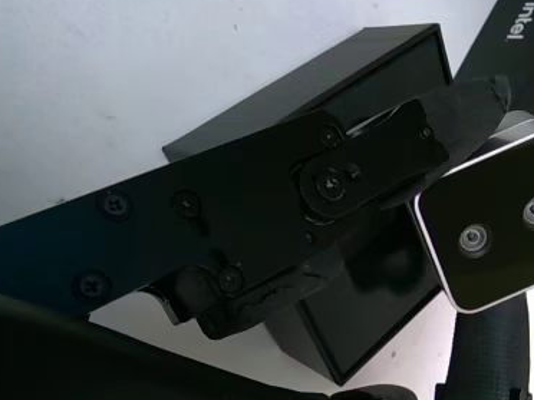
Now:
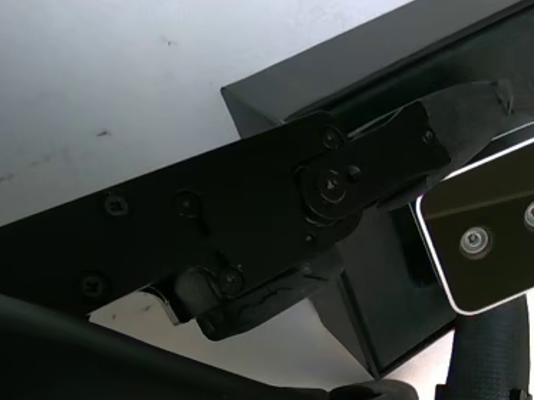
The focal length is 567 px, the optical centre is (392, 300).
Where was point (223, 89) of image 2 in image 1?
[164, 148]
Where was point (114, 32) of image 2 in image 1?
[60, 114]
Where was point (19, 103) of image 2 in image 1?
out of view
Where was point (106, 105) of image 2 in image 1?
[61, 176]
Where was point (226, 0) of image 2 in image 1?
[151, 76]
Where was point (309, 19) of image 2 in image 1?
[224, 83]
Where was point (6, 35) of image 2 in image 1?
out of view
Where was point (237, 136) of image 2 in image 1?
hidden
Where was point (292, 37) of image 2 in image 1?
[212, 100]
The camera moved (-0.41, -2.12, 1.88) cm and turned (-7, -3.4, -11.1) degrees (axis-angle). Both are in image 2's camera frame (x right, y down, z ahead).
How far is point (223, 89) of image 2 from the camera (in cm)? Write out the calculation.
Match in image 1: (164, 148)
Lens distortion: small
Corrected for the turn = (164, 148) rotated by (7, 3.4, 11.1) degrees = (233, 36)
Shift in y = 36 - 89 = -53 px
Pixels from centre = 36 - 300 = -264 px
Depth = (focal length · move down - pixels from centre · move ahead) / shift = (567 · (-2.12) - (-264) · 1.88) / (-53) = (-1202.04 - (-496.32)) / (-53) = -705.72 / (-53) = 13.3 cm
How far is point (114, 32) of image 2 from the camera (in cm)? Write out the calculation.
Match in image 1: (60, 114)
Lens distortion: small
Corrected for the turn = (60, 114) rotated by (7, 3.4, 11.1) degrees = (136, -19)
Shift in y = -19 - 32 = -51 px
Pixels from centre = -19 - 300 = -319 px
Depth = (focal length · move down - pixels from centre · move ahead) / shift = (567 · (-2.12) - (-319) · 1.88) / (-51) = (-1202.04 - (-599.72)) / (-51) = -602.32 / (-51) = 11.8 cm
